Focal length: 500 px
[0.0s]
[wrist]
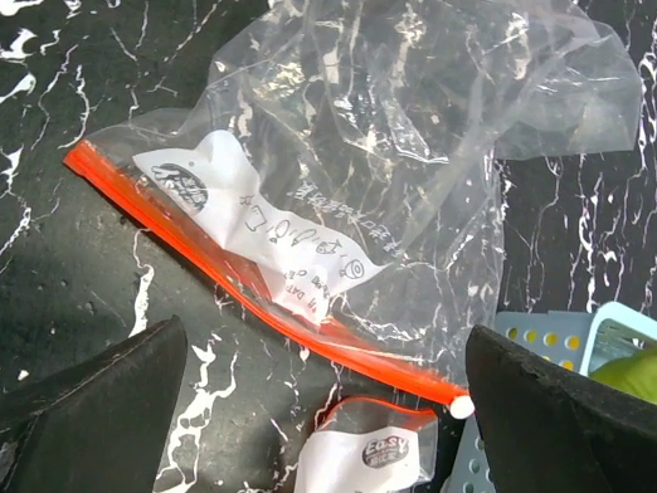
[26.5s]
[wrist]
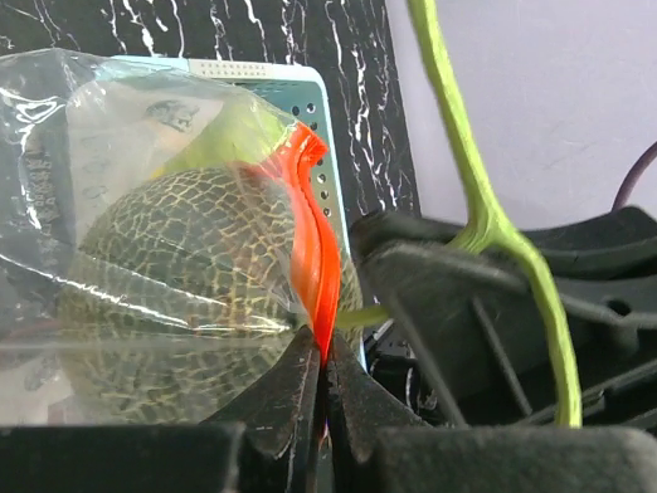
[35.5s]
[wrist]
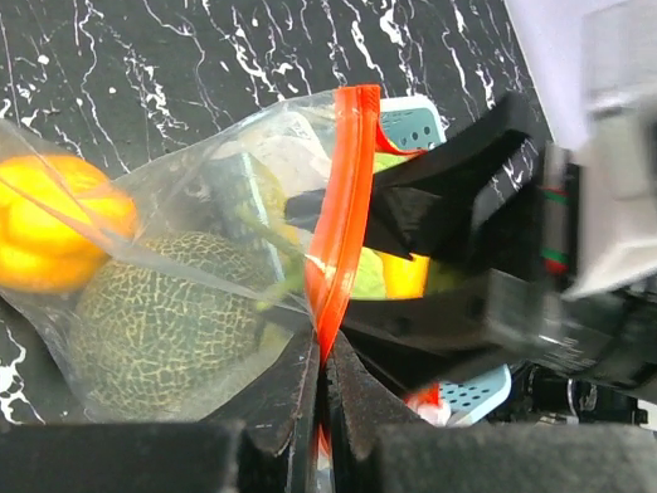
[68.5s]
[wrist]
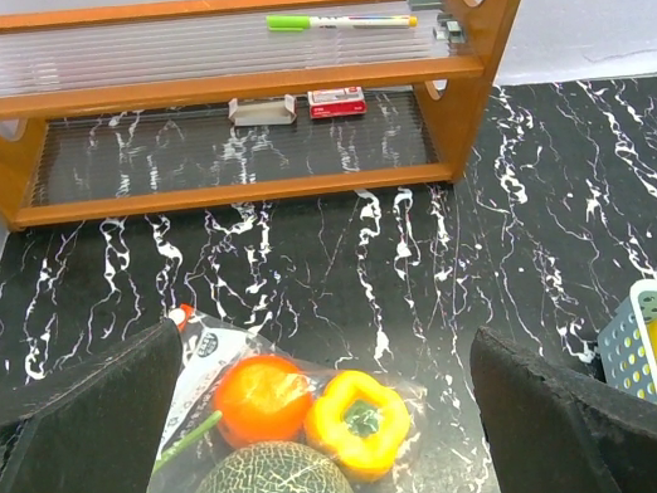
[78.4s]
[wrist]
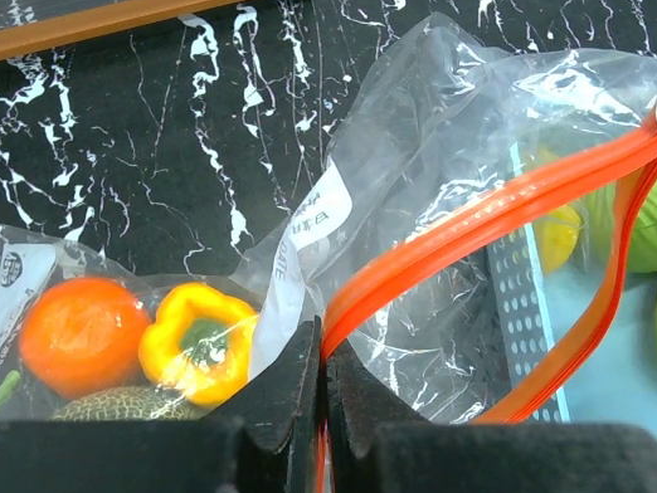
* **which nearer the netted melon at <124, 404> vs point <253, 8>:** The netted melon at <124, 404>.
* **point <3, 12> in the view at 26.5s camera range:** 0.292m.
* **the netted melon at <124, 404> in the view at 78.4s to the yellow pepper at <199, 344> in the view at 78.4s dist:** 0.050m.
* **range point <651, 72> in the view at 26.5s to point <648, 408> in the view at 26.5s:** 0.591m.
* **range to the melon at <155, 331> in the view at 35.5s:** 0.244m.
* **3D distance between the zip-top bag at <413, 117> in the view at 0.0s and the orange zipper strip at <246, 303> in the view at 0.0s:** 0.160m.
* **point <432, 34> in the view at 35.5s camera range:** 0.604m.
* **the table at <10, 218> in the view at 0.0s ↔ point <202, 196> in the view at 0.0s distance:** 0.086m.
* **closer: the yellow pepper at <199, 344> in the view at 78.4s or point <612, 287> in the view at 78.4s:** Point <612, 287> in the view at 78.4s.
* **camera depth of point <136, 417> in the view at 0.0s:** 0.112m.
